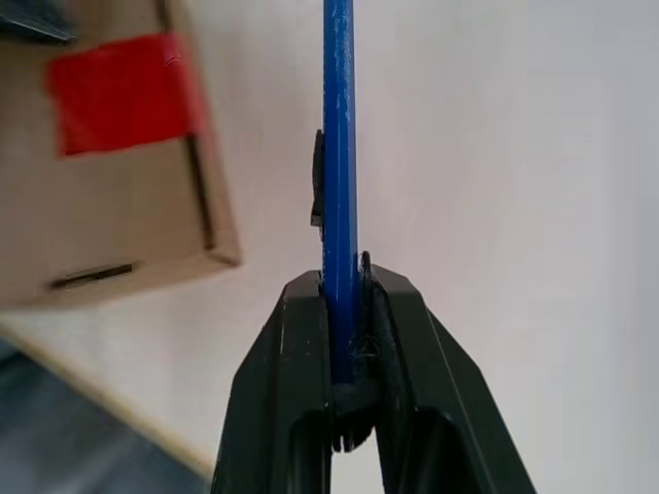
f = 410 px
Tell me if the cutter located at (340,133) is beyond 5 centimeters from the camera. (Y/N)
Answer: Y.
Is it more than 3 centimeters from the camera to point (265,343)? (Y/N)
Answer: Y.
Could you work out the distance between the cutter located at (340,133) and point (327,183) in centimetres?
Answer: 1.1 centimeters.
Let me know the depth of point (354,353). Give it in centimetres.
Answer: 7.4 centimeters.
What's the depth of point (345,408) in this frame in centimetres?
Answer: 6.7 centimeters.
